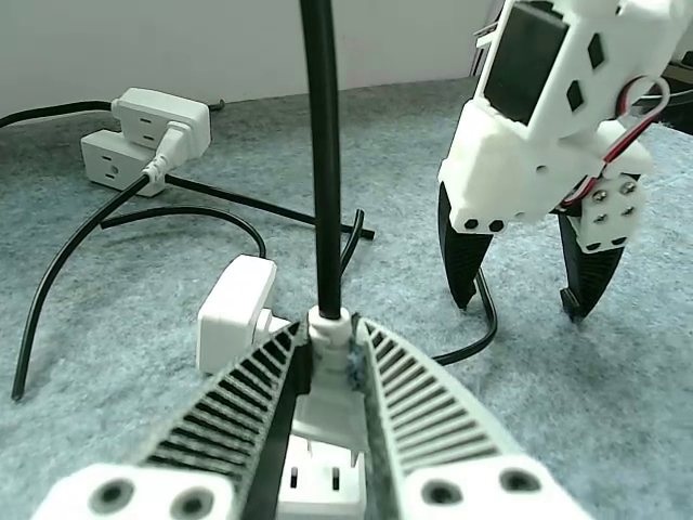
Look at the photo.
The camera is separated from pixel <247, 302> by 0.182 m.
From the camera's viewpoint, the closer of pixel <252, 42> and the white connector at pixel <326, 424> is the white connector at pixel <326, 424>.
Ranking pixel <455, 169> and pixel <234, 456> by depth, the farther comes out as pixel <455, 169>.
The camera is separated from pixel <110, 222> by 0.254 m.
